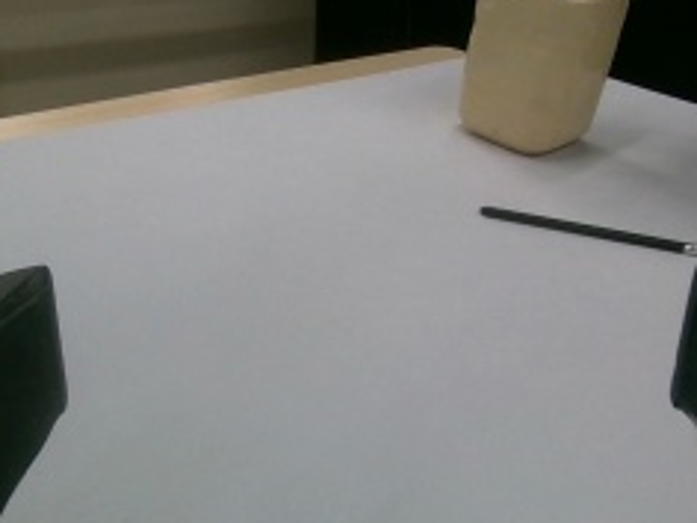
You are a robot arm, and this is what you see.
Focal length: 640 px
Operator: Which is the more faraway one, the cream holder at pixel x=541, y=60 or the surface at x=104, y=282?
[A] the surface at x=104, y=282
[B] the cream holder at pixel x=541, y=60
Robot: [B] the cream holder at pixel x=541, y=60
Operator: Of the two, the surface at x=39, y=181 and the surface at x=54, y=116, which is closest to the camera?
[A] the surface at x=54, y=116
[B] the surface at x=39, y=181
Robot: [B] the surface at x=39, y=181
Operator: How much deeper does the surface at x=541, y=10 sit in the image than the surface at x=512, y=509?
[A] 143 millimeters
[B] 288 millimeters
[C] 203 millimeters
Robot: [C] 203 millimeters
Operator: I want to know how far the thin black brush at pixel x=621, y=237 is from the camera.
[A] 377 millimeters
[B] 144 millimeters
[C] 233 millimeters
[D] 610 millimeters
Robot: [A] 377 millimeters
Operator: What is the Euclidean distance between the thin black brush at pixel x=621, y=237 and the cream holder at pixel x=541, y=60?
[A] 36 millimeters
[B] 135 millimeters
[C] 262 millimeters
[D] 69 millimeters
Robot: [B] 135 millimeters
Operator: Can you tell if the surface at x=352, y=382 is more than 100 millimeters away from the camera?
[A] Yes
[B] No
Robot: [A] Yes
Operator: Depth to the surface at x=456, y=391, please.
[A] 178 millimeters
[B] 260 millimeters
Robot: [B] 260 millimeters
